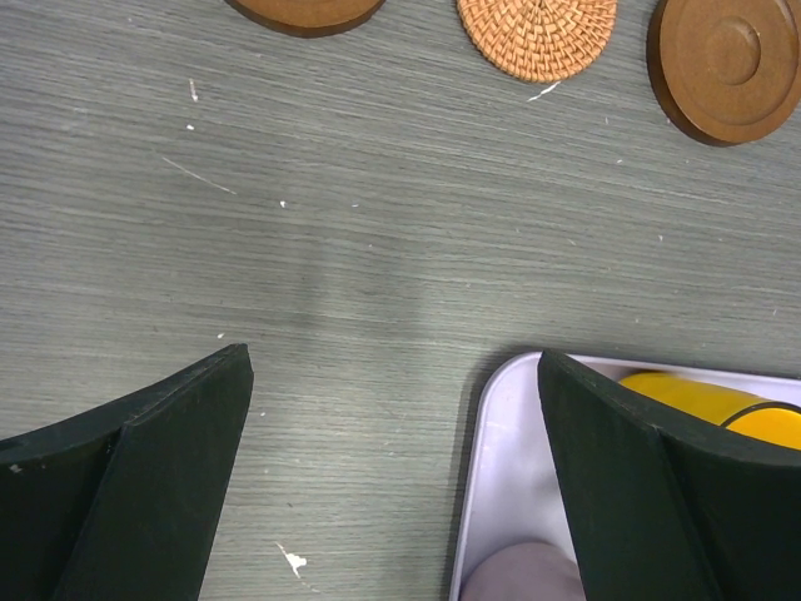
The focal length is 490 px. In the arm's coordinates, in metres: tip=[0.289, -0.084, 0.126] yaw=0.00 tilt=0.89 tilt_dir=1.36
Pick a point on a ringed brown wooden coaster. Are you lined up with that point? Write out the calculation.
Ringed brown wooden coaster: at (724, 71)
Spot straight below the gripper: (343, 331)
Gap right in the picture ≈ 0.227 m
Gap up in the picture ≈ 0.155 m
Picture right, in the arm's axes = (cos(yaw), sin(yaw)) = (cos(0.00), sin(0.00)) = (1.000, 0.000)
Picture up, in the arm's axes = (-sin(yaw), cos(yaw)) = (0.000, 1.000)
Move = gap right · picture right + gap up · picture up = 0.227 · (1.000, 0.000) + 0.155 · (0.000, 1.000) = (0.227, 0.155) m
New position = tip + move = (0.289, -0.084) + (0.227, 0.155) = (0.516, 0.071) m
Distance to move = √(0.227² + 0.155²) = 0.275 m
Lined up (within 0.02 m)? 0.275 ≥ 0.02, so no
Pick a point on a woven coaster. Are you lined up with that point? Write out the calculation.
Woven coaster: at (538, 40)
Spot straight below the gripper: (343, 331)
Gap right in the picture ≈ 0.104 m
Gap up in the picture ≈ 0.158 m
Picture right, in the arm's axes = (cos(yaw), sin(yaw)) = (cos(0.00), sin(0.00)) = (1.000, 0.000)
Picture up, in the arm's axes = (-sin(yaw), cos(yaw)) = (0.000, 1.000)
Move = gap right · picture right + gap up · picture up = 0.104 · (1.000, 0.000) + 0.158 · (0.000, 1.000) = (0.104, 0.158) m
New position = tip + move = (0.289, -0.084) + (0.104, 0.158) = (0.393, 0.074) m
Distance to move = √(0.104² + 0.158²) = 0.189 m
Lined up (within 0.02 m)? 0.189 ≥ 0.02, so no
